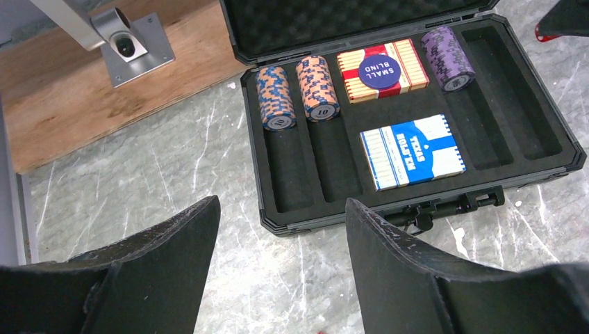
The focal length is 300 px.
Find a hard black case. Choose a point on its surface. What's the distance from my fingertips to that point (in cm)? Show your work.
Where the fingertips would meet: pixel (281, 204), depth ≈ 14.9 cm
Hard black case: pixel (520, 147), depth ≈ 32.7 cm
Forward = object depth - fingertip depth = 32.7 - 14.9 = 17.8 cm
Right of the fingertips ≈ 25.7 cm
Down from the fingertips ≈ -4.1 cm
Distance = √(forward² + right² + down²) = √(17.8² + 25.7² + (-4.1)²) = 31.5 cm
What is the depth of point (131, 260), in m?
0.071
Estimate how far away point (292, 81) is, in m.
0.364
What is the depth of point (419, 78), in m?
0.335
